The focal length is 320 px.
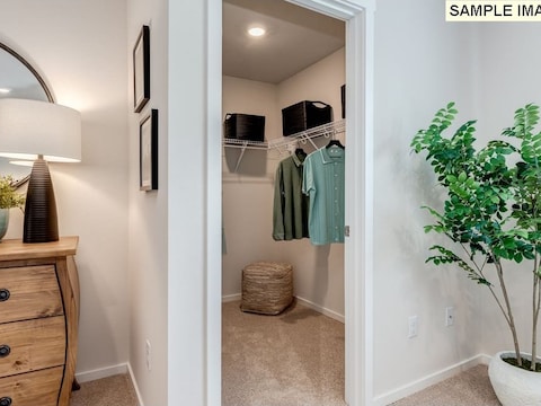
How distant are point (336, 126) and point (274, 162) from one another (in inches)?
45.2

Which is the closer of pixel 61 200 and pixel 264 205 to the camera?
pixel 61 200

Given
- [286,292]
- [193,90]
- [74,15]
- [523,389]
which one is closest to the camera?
[193,90]

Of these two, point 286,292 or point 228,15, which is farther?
point 286,292

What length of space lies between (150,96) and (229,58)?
5.83ft

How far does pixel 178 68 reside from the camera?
123 cm

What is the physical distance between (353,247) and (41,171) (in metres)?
1.63

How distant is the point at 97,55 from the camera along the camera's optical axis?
191 cm

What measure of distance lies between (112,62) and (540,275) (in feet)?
8.43

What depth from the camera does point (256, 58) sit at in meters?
3.04

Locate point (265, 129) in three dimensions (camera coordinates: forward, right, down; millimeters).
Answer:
(3683, -61, -839)

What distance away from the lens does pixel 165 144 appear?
1.26 metres

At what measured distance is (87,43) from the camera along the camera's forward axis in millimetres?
1884

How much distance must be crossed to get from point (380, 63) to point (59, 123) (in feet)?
5.45

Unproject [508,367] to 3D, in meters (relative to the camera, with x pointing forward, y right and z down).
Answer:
(1.65, 1.18, 0.82)

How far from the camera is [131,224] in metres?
1.93

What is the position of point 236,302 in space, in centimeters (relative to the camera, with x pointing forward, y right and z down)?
(342, -37, 106)

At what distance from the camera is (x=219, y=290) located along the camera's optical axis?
4.30 feet

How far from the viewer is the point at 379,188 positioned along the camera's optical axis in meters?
1.74

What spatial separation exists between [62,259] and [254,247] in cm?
236

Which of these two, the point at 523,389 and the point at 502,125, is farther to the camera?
the point at 502,125

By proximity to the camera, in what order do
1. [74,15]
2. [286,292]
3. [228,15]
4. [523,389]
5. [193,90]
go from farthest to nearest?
[286,292] → [228,15] → [74,15] → [523,389] → [193,90]

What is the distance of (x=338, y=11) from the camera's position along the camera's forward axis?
1.64 meters
